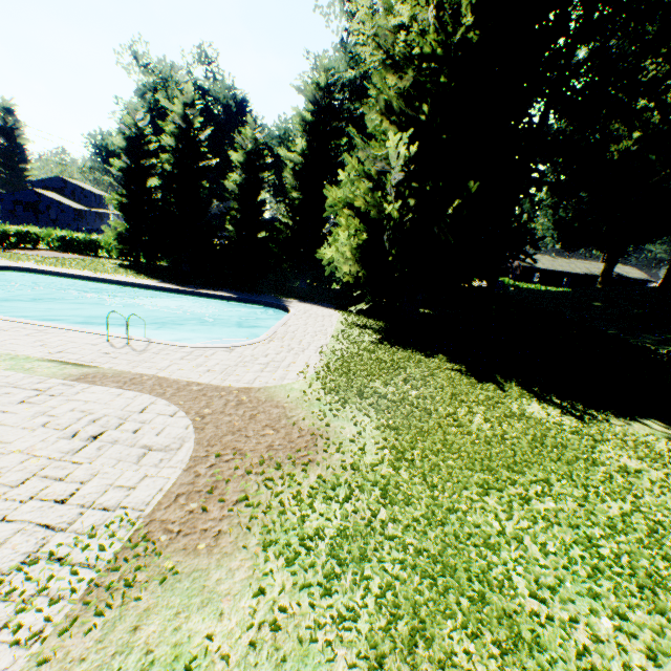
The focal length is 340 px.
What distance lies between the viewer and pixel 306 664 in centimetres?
325

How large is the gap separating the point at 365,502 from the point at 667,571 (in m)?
4.38

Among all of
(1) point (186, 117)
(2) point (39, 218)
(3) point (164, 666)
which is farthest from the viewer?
(2) point (39, 218)

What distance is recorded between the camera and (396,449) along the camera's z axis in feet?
22.7

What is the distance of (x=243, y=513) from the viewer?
4895 millimetres

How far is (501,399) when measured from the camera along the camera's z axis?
1029 cm

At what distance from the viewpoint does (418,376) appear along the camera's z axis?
11.2 metres

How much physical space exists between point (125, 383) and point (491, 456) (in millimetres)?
8661

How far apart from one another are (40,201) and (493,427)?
267 feet

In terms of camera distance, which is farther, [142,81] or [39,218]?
[39,218]

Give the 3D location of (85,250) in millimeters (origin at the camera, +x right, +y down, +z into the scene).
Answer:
(-24036, -8214, 32250)

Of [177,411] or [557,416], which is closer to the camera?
[177,411]

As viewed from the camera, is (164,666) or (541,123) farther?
(541,123)

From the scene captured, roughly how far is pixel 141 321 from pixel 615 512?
24205mm

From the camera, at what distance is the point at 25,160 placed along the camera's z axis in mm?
77438

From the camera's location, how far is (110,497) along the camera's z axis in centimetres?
487

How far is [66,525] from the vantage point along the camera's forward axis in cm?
434

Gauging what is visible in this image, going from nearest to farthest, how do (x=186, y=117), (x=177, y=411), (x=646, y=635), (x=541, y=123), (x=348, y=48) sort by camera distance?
(x=646, y=635), (x=177, y=411), (x=541, y=123), (x=186, y=117), (x=348, y=48)

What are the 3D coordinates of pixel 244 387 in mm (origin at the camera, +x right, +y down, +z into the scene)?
(-2403, 1375, 8891)

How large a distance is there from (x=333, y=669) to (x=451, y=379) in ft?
29.7

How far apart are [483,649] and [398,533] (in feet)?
5.10

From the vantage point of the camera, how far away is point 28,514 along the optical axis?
4.43 m

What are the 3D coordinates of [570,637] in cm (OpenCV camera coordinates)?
(263, 339, 376)
